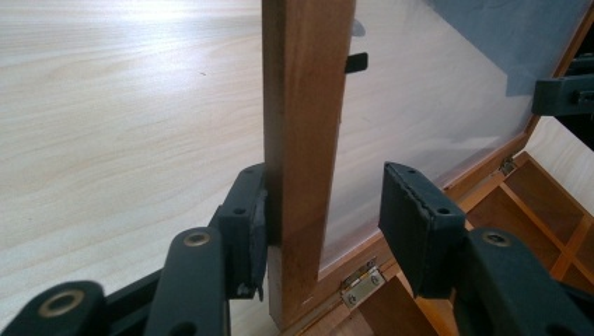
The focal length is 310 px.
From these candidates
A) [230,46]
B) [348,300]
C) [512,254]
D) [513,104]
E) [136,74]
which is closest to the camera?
[512,254]

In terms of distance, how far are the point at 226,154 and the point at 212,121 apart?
3.2 cm

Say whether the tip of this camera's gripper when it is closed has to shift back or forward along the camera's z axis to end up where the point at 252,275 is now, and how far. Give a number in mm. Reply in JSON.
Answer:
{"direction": "back", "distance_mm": 38}

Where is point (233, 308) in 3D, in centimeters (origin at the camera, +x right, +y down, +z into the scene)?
(-3.4, 7.5, 16.1)

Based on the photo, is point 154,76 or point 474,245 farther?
point 154,76

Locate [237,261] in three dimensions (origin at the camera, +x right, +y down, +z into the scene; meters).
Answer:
(-0.014, 0.022, 0.073)

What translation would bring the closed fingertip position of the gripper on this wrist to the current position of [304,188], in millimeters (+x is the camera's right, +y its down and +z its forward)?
(-8, -2, -36)

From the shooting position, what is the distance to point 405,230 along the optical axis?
83mm

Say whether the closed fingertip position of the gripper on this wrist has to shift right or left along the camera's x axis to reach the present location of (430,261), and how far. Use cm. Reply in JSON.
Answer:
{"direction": "right", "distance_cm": 2.2}

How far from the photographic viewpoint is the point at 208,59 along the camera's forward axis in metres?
0.264

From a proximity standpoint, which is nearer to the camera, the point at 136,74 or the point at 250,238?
the point at 250,238

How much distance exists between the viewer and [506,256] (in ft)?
0.198

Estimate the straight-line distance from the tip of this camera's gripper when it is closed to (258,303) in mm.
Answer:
91

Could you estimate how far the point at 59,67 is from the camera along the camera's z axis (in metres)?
0.208

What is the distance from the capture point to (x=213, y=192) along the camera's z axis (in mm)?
195

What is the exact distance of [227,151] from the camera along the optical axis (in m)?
0.217

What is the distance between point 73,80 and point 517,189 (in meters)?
0.326

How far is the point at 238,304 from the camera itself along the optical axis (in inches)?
6.44

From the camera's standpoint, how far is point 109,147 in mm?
188

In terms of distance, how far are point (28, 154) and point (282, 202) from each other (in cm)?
17.5

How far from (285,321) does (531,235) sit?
0.650 ft

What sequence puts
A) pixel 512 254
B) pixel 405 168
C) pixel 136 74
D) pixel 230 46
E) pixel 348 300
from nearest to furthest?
pixel 512 254, pixel 405 168, pixel 348 300, pixel 136 74, pixel 230 46

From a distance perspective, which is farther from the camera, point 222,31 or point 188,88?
point 222,31

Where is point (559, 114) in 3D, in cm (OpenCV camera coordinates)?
(16.9, -3.5, 19.5)

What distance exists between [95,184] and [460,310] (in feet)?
0.611

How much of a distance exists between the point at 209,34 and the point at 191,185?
165 millimetres

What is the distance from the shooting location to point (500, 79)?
17.2cm
